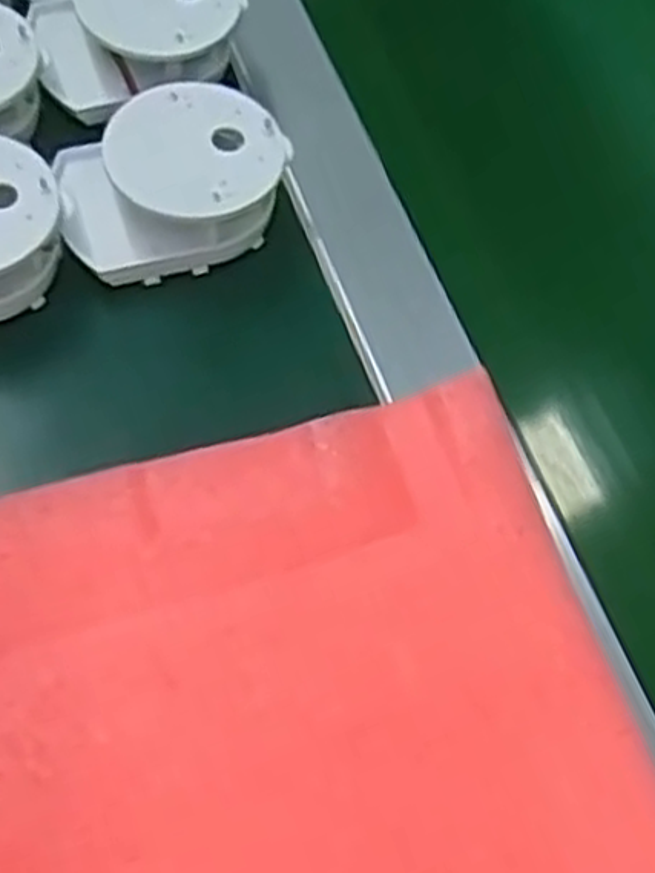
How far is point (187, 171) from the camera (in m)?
0.38
